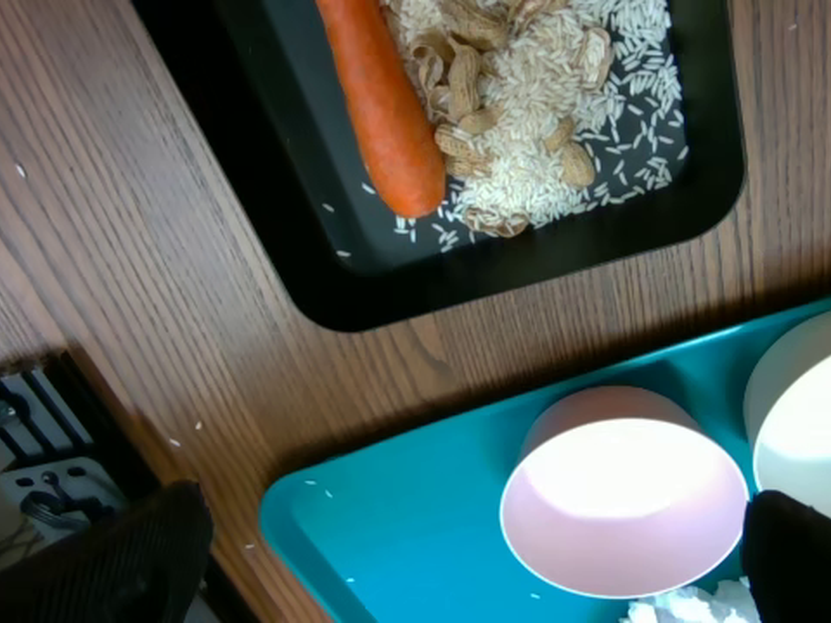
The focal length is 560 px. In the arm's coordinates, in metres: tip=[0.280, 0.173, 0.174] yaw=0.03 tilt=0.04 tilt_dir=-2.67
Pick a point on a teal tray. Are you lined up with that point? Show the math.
Teal tray: at (381, 518)
Where the gripper would land: (489, 210)
Error right in the image: about -0.063 m
Error up in the image: about -0.200 m
Image right, in the arm's axes = (cos(yaw), sin(yaw)) = (cos(0.03), sin(0.03)) = (1.000, 0.030)
Image up, in the arm's axes = (-sin(yaw), cos(yaw)) = (-0.030, 1.000)
Move = error right * image right + error up * image up = -0.063 * (1.000, 0.030) + (-0.200) * (-0.030, 1.000) = (-0.057, -0.202) m
New position = tip + move = (0.280, 0.173) + (-0.057, -0.202) = (0.223, -0.029) m
Length of the move = sqrt((-0.057)^2 + (-0.202)^2) = 0.210 m
Lined up (within 0.02 m)? 0.210 >= 0.02, so no
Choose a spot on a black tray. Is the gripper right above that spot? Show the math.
Black tray: at (243, 49)
Where the gripper would land: (489, 210)
Error right in the image: about -0.102 m
Error up in the image: about 0.064 m
Image right, in the arm's axes = (cos(yaw), sin(yaw)) = (cos(0.03), sin(0.03)) = (1.000, 0.030)
Image up, in the arm's axes = (-sin(yaw), cos(yaw)) = (-0.030, 1.000)
Move = error right * image right + error up * image up = -0.102 * (1.000, 0.030) + 0.064 * (-0.030, 1.000) = (-0.104, 0.061) m
New position = tip + move = (0.280, 0.173) + (-0.104, 0.061) = (0.176, 0.234) m
Length of the move = sqrt((-0.104)^2 + 0.061^2) = 0.121 m
Lined up (within 0.02 m)? 0.121 >= 0.02, so no
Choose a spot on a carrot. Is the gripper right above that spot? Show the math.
Carrot: at (393, 130)
Where the gripper would land: (489, 210)
Error right in the image: about -0.038 m
Error up in the image: about 0.037 m
Image right, in the arm's axes = (cos(yaw), sin(yaw)) = (cos(0.03), sin(0.03)) = (1.000, 0.030)
Image up, in the arm's axes = (-sin(yaw), cos(yaw)) = (-0.030, 1.000)
Move = error right * image right + error up * image up = -0.038 * (1.000, 0.030) + 0.037 * (-0.030, 1.000) = (-0.039, 0.036) m
New position = tip + move = (0.280, 0.173) + (-0.039, 0.036) = (0.241, 0.209) m
Length of the move = sqrt((-0.039)^2 + 0.036^2) = 0.053 m
Lined up (within 0.02 m)? 0.053 >= 0.02, so no
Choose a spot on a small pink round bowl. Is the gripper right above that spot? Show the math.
Small pink round bowl: at (624, 500)
Where the gripper would land: (489, 210)
Error right in the image: about 0.081 m
Error up in the image: about -0.171 m
Image right, in the arm's axes = (cos(yaw), sin(yaw)) = (cos(0.03), sin(0.03)) = (1.000, 0.030)
Image up, in the arm's axes = (-sin(yaw), cos(yaw)) = (-0.030, 1.000)
Move = error right * image right + error up * image up = 0.081 * (1.000, 0.030) + (-0.171) * (-0.030, 1.000) = (0.086, -0.169) m
New position = tip + move = (0.280, 0.173) + (0.086, -0.169) = (0.366, 0.004) m
Length of the move = sqrt(0.086^2 + (-0.169)^2) = 0.190 m
Lined up (within 0.02 m)? 0.190 >= 0.02, so no
